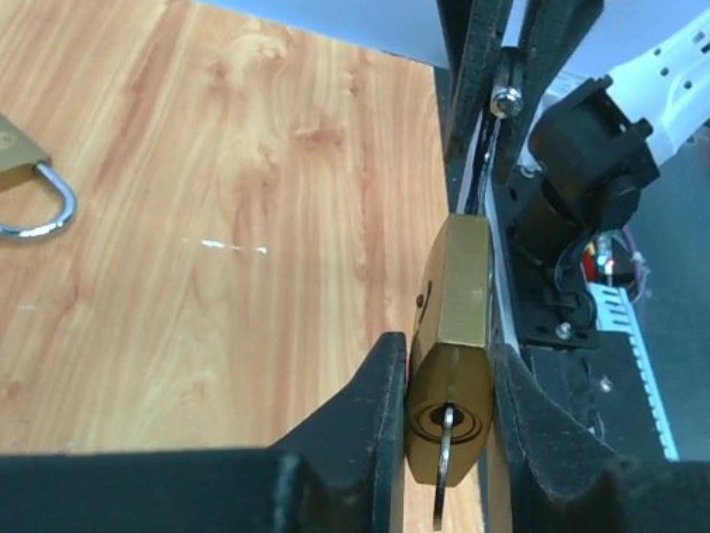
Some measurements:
### Say which is more distant from the camera: the held padlock @ column 450, row 339 or the bench @ column 204, row 142.
A: the bench
B: the held padlock
A

### Please give distance of the held padlock @ column 450, row 339 from the bench @ column 204, row 142.
A: 74 centimetres
B: 42 centimetres
B

### Work out how far the thin key stub @ column 442, row 471 is from pixel column 345, row 177.
A: 41 centimetres
B: 73 centimetres
A

### Tell me if pixel column 374, row 401 is nearer to the camera than 5 centimetres.
A: Yes
B: No
B

### Looking at this photo, what's the depth of the thin key stub @ column 442, row 471?
A: 2 centimetres
B: 12 centimetres
C: 26 centimetres
D: 5 centimetres
B

### When you look at this picture and think about how far things are from the camera, which would you say is nearer, pixel column 257, row 324 or pixel column 345, row 177?
A: pixel column 257, row 324
B: pixel column 345, row 177
A

### How far apart, point to point, are pixel column 339, row 87 and pixel column 374, row 401?
A: 52 centimetres
B: 84 centimetres
C: 32 centimetres
D: 20 centimetres
A

### Checking: how far is pixel column 243, row 101 from my camera right now?
A: 25 centimetres
B: 116 centimetres
C: 250 centimetres
D: 54 centimetres
D

